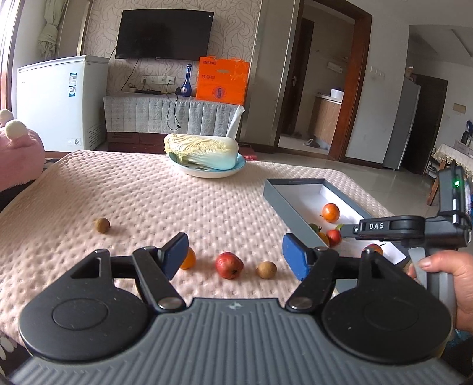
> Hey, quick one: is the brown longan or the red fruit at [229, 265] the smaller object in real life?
the brown longan
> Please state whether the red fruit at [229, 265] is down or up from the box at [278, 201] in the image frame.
down
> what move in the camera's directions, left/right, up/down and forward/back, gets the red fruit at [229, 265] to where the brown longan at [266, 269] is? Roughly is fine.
right by 5 cm / down by 1 cm / forward by 1 cm
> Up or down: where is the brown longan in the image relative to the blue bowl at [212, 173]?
down
